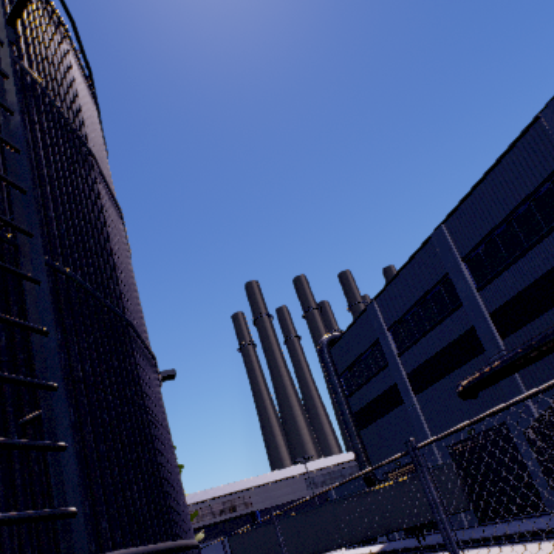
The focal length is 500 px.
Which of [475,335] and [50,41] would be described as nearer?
[50,41]

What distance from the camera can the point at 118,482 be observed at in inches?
188

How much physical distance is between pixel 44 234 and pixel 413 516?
79.7 ft

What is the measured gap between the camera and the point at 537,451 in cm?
1736

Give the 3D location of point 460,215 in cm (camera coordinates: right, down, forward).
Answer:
(931, -285, 2614)

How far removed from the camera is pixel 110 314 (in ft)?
21.1

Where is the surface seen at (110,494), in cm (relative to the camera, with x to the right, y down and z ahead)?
(-162, 212, 451)

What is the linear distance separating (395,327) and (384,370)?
133 inches

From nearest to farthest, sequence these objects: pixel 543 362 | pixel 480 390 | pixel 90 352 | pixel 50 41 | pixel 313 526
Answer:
pixel 90 352 < pixel 50 41 < pixel 543 362 < pixel 480 390 < pixel 313 526

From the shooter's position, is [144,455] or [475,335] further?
[475,335]

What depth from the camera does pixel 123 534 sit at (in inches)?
174

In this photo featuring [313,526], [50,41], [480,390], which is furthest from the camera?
[313,526]

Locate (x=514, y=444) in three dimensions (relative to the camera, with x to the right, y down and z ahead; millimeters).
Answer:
(11872, 8502, 23858)

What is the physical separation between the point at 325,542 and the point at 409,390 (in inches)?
419

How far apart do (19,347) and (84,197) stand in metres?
3.42

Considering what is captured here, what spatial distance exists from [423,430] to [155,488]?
26.9 m

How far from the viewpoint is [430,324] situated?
1133 inches

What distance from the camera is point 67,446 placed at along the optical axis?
3700 millimetres

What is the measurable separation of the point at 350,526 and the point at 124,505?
23596 millimetres

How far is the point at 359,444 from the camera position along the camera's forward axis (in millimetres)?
34954

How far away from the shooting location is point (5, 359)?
409cm

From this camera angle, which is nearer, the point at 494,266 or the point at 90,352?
the point at 90,352

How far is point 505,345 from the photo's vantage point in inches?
936
